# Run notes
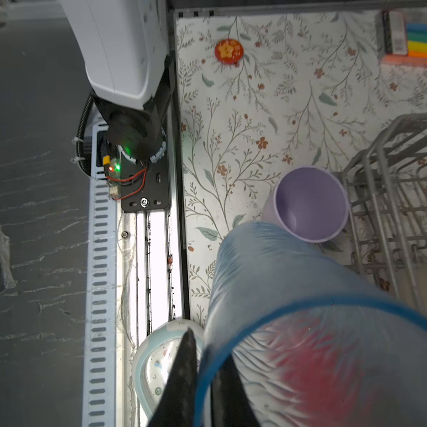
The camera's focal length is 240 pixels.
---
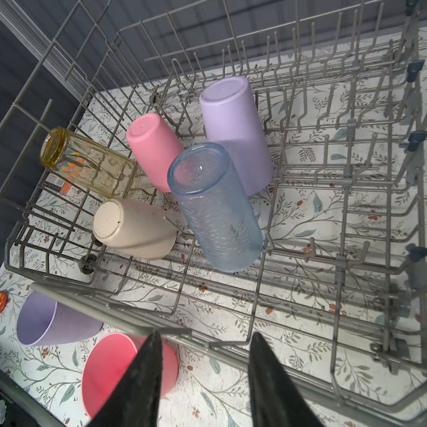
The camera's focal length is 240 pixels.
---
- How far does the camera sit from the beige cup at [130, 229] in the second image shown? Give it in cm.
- 29.7cm
